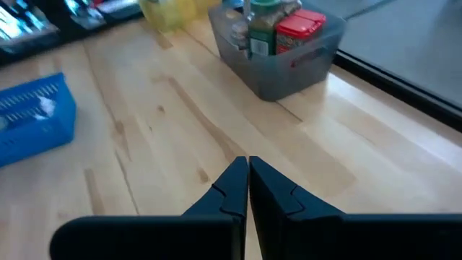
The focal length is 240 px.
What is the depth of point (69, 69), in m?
0.48
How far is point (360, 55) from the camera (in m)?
0.36
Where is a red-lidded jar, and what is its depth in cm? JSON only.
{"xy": [299, 27], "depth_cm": 31.1}
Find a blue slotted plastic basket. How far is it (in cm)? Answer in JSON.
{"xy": [37, 131], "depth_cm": 30.5}
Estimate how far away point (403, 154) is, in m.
0.26
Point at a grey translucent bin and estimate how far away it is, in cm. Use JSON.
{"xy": [278, 75], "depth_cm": 30.7}
